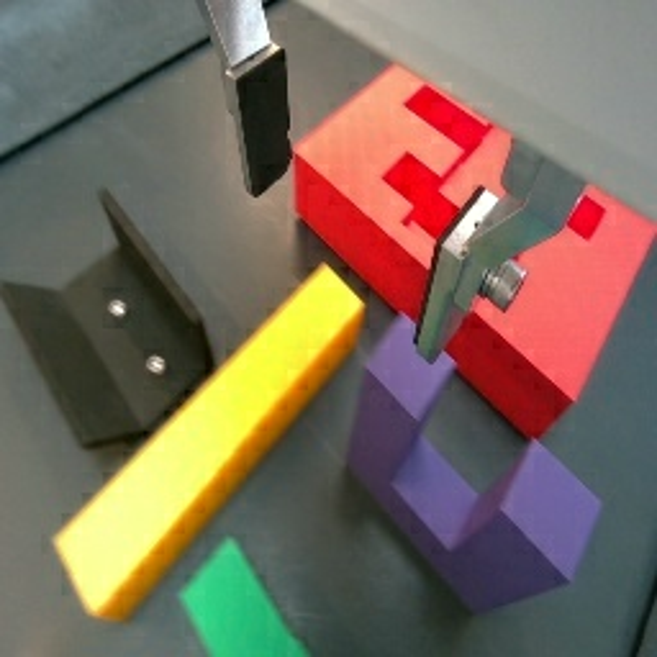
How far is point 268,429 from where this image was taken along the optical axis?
0.248 meters

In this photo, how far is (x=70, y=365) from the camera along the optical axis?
255 mm

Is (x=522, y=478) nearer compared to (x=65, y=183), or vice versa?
(x=522, y=478)

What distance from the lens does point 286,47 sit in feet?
1.511

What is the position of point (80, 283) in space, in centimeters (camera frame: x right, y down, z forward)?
(-18.5, -2.6, 30.6)

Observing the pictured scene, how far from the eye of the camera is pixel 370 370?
0.586 feet

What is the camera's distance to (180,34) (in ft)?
1.451

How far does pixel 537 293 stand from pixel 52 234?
0.376 meters

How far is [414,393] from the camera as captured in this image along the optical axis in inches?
6.87

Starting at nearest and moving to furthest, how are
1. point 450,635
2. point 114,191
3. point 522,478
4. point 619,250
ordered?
point 522,478 → point 450,635 → point 619,250 → point 114,191

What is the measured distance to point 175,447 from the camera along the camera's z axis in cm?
22.5

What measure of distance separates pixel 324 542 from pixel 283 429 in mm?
60

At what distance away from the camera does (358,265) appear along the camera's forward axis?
0.321 m

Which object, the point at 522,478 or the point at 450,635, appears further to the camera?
the point at 450,635

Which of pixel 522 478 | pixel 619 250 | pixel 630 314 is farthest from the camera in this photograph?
pixel 630 314

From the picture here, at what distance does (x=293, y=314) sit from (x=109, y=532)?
0.139m

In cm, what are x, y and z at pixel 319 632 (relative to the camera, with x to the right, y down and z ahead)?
(-0.1, 12.7, 22.2)

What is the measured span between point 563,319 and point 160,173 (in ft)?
1.114

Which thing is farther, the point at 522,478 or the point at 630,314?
the point at 630,314

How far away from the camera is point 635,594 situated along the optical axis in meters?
0.235

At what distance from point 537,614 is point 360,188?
231mm

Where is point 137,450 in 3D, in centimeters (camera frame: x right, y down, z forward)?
(-12.0, 6.0, 26.0)

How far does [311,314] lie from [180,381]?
0.097m
